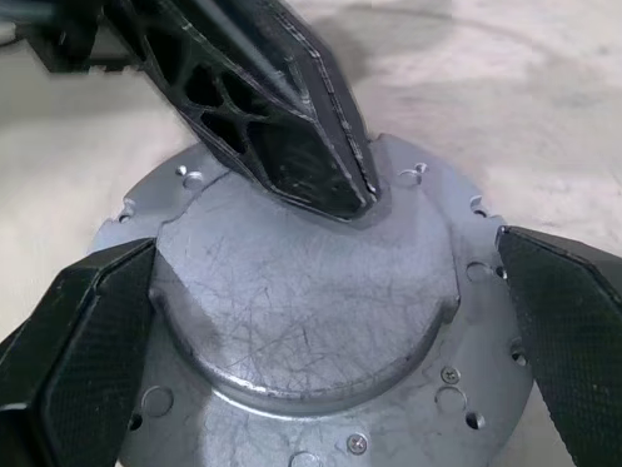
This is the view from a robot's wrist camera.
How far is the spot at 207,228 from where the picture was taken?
Approximately 10.2 cm.
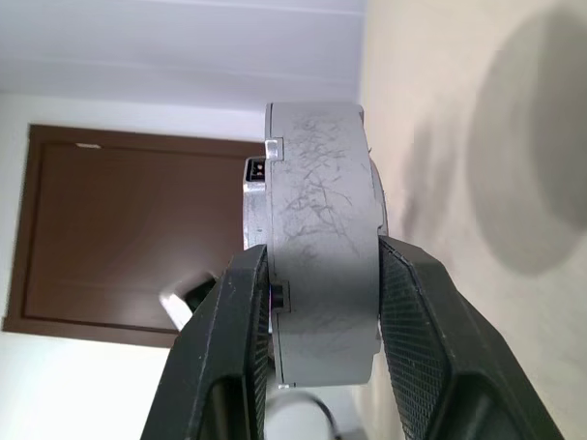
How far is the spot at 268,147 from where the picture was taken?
Approximately 10.2 cm.
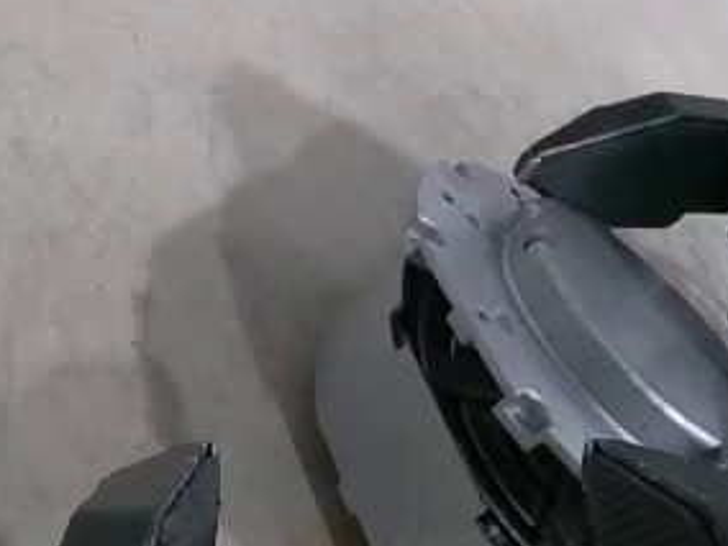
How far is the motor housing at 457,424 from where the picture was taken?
Approximately 14.0 cm.
